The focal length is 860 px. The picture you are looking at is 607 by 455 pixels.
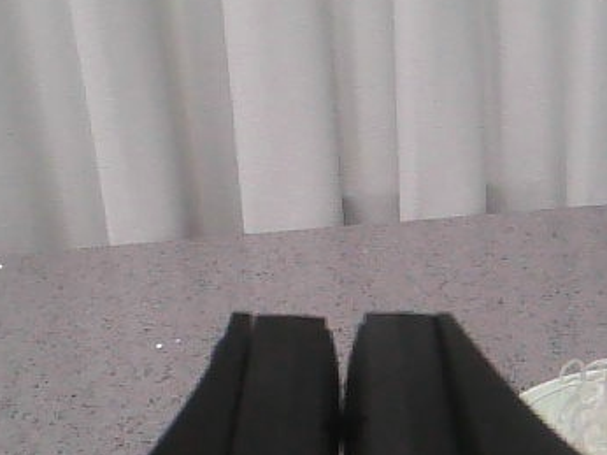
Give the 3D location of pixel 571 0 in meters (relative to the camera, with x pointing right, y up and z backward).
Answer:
(0.209, 0.176, -0.655)

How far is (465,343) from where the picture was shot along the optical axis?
4.16 inches

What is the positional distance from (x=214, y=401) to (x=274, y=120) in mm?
609

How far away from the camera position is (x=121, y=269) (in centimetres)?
68.3

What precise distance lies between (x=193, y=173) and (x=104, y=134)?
8.5cm

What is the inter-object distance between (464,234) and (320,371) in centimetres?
58.6

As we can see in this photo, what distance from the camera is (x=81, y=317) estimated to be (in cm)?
61.3

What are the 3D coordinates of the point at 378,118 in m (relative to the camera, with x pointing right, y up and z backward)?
(0.063, 0.092, -0.721)

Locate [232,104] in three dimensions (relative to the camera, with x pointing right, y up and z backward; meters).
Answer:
(-0.057, 0.099, -0.691)

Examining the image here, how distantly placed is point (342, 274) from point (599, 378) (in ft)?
0.985

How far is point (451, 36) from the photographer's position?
0.667 m

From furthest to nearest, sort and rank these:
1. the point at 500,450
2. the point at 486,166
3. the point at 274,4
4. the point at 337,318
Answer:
the point at 486,166, the point at 274,4, the point at 337,318, the point at 500,450

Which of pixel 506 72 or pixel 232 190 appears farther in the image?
pixel 232 190

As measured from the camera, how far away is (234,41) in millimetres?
668

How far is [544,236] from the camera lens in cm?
65.3

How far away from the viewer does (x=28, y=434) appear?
48.2 centimetres

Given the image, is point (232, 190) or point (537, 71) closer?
point (537, 71)

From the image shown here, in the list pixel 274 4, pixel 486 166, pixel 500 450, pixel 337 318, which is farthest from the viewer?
pixel 486 166

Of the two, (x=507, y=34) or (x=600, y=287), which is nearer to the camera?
(x=600, y=287)

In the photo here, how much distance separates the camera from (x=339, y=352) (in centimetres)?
52.0

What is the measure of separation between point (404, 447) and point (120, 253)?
0.645 meters

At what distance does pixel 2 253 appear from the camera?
774 mm

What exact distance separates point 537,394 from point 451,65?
335mm
